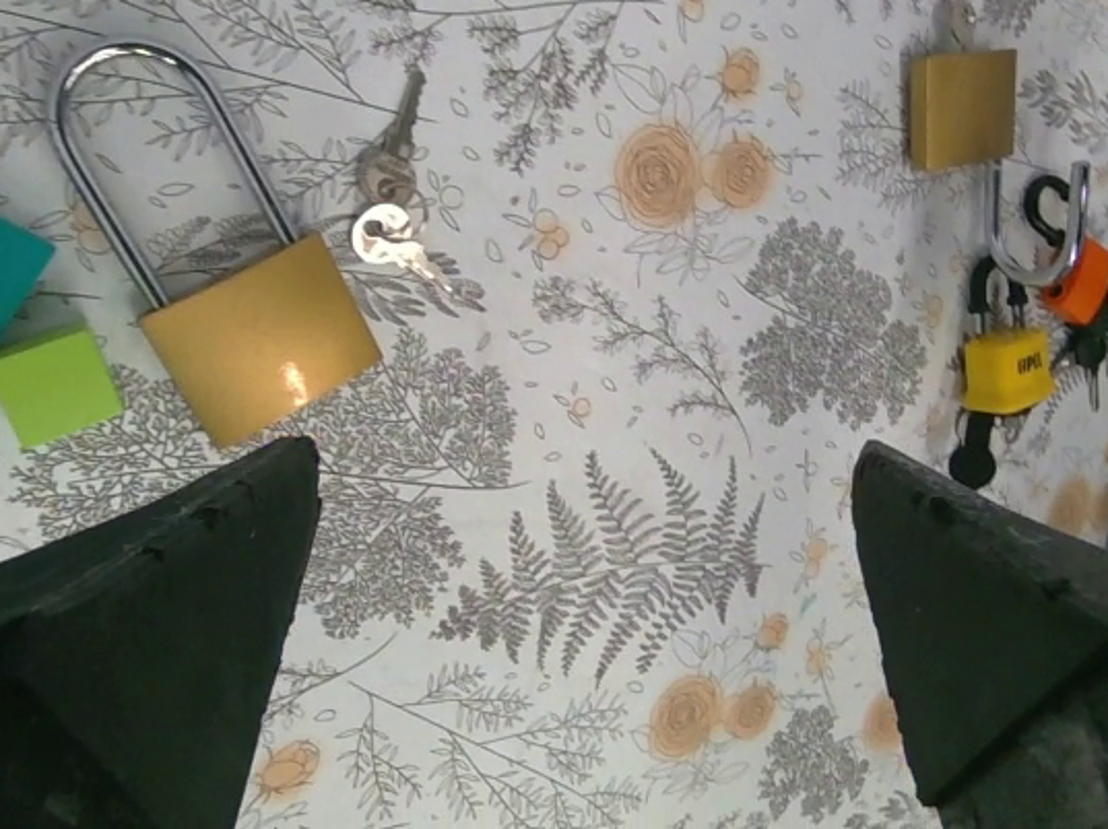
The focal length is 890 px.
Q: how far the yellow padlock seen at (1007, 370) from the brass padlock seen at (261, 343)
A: 34.9 cm.
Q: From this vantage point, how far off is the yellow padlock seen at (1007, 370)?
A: 43.4 cm.
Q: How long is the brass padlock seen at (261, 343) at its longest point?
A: 11.3 cm.
